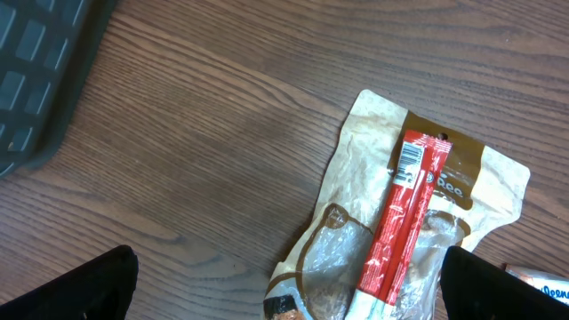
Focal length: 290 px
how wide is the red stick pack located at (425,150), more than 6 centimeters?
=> No.
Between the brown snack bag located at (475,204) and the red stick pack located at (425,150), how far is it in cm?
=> Best guess: 6.2 centimeters.
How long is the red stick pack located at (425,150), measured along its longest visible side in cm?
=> I'd say 12.5 centimeters.
